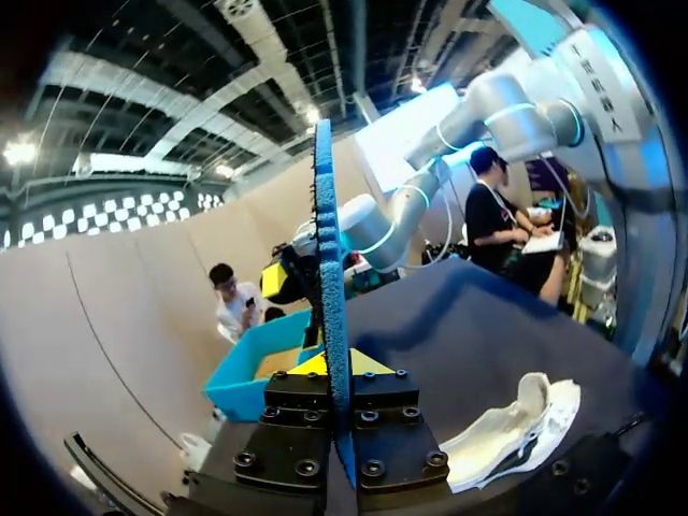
1. What is the distance between the camera and the spot at pixel <402, 397>?
1. 7cm
2. 14cm
3. 10cm
4. 5cm
1.
2. Is the separation between the spot at pixel <199, 176> and the camera under 1000cm?
1. Yes
2. No
1.
3. Between the spot at pixel <199, 176> and the spot at pixel <424, 118>, how far is it?
1. 599cm
2. 915cm
1.
4. What's the straight distance from the spot at pixel <253, 323> over to the spot at pixel <459, 334>?
1. 317cm
2. 156cm
2.
5. Is the spot at pixel <515, 170> out past 82cm from the camera?
1. Yes
2. No
1.
